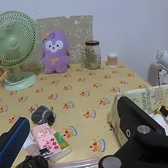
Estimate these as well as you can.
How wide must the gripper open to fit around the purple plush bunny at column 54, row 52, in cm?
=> roughly 12.6 cm
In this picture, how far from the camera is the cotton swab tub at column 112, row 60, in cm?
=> Looks like 68.5 cm.
